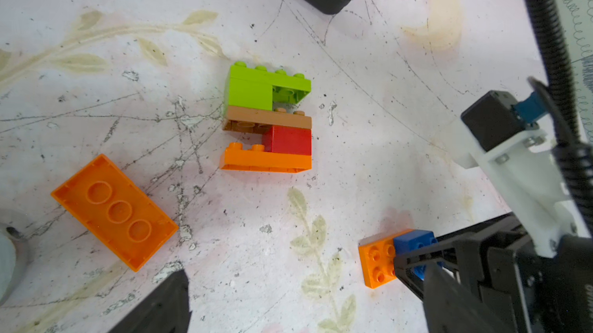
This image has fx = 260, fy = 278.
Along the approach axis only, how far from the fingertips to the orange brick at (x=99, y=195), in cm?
6.6 cm

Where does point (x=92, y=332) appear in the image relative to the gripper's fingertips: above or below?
Below

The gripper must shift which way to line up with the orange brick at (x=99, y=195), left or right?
Left

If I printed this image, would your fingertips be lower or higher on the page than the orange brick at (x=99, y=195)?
Lower

